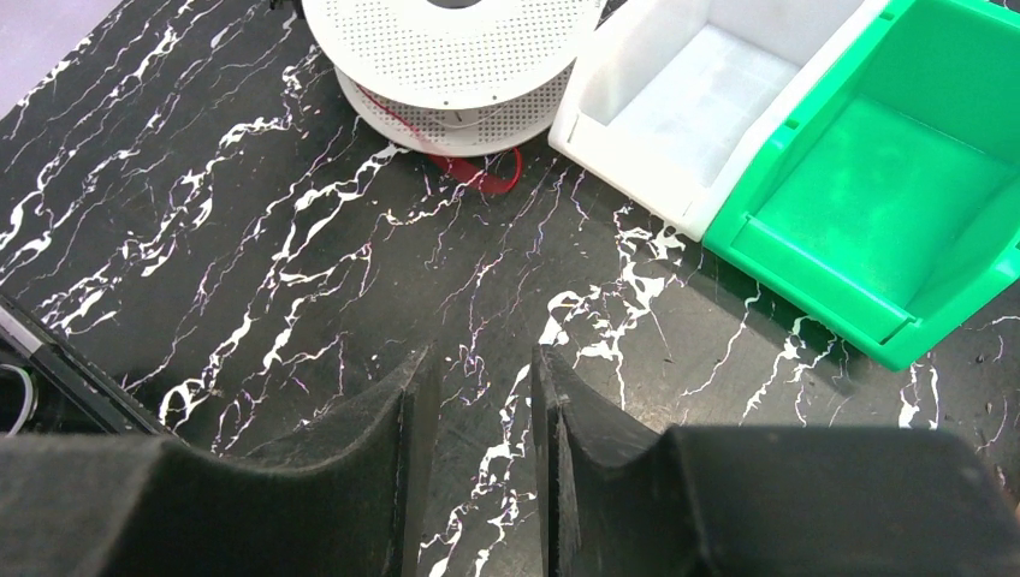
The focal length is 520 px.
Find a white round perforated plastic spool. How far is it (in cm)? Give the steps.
Position in the image: (448, 59)
Endpoints: (327, 55), (575, 55)
Apparent size = 575 - 327 = 248 px
True size ~ 16.7 cm
Depth = focal length * true size / apparent size = 520 * 16.7 / 248 = 35.0 cm
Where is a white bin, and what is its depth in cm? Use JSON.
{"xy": [699, 69], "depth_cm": 38.2}
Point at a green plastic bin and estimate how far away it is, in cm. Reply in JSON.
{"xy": [865, 221], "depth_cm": 32.0}
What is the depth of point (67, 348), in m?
0.387
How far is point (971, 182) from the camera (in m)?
0.317
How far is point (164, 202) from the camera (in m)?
0.424
